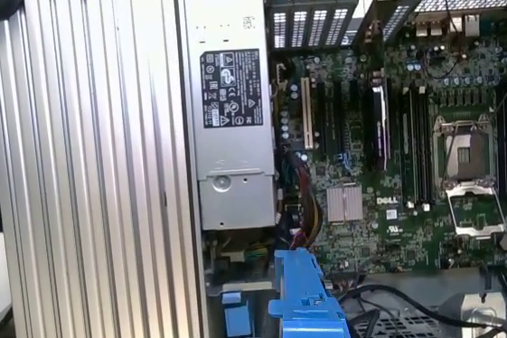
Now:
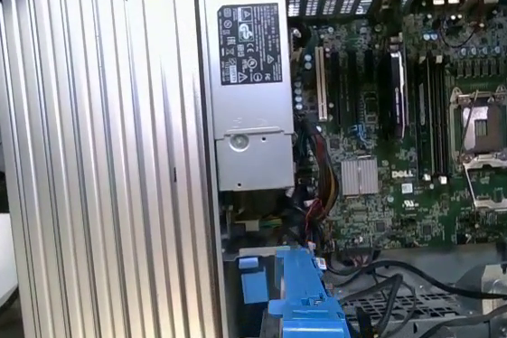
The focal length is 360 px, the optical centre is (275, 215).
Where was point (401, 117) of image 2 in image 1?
[383, 149]
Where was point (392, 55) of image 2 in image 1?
[374, 90]
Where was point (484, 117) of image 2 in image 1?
[467, 144]
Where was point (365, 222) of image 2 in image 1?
[351, 247]
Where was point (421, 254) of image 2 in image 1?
[406, 278]
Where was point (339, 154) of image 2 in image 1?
[325, 181]
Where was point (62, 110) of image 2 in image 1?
[55, 137]
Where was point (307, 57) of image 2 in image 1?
[293, 87]
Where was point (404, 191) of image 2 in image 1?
[388, 217]
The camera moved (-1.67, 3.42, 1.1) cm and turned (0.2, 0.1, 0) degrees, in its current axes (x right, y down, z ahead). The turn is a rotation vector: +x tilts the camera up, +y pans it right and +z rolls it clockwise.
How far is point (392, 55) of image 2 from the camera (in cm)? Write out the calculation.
Same point in image 1: (374, 90)
Lens distortion: small
Without the rotation = (374, 90) rotated by (-0.2, -0.1, 0) degrees = (373, 91)
Disparity in y = 91 - 55 = 36 px
Pixels from centre = 91 - 215 = -124 px
Depth = (focal length * move down - pixels from centre * move ahead) / disparity = (360 * 3.42 - (-124) * 1.1) / 36 = (1231.2 - (-136.4)) / 36 = 1367.6 / 36 = 38.0 cm
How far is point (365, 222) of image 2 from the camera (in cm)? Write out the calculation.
Same point in image 1: (351, 247)
Lens distortion: small
Without the rotation = (351, 247) rotated by (-0.2, -0.1, 0) degrees = (350, 248)
Disparity in y = 248 - 222 = 26 px
Pixels from centre = 248 - 215 = 33 px
Depth = (focal length * move down - pixels from centre * move ahead) / disparity = (360 * 3.42 - 33 * 1.1) / 26 = (1231.2 - 36.3) / 26 = 1194.9 / 26 = 46.0 cm
